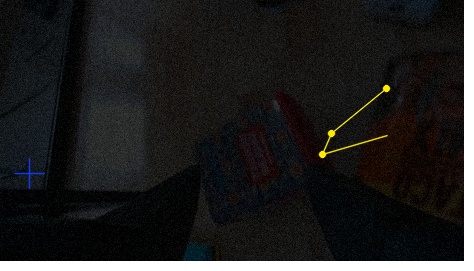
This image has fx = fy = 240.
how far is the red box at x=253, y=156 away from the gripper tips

3.9 centimeters.

